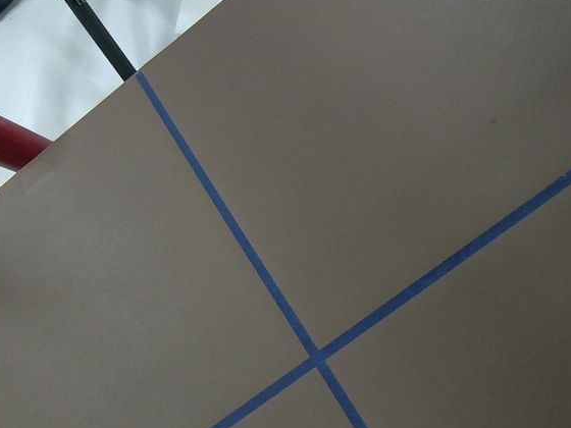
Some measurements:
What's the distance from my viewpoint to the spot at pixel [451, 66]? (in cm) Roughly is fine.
It's roughly 46 cm from the lens.
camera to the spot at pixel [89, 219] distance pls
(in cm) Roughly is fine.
Close to 55 cm.
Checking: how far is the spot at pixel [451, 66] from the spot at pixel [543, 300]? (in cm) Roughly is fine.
That's roughly 23 cm.
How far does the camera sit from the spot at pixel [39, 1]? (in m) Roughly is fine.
0.82 m, roughly.
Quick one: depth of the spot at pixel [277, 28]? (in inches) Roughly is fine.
21 in, roughly.
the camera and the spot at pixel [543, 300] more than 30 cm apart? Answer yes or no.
yes
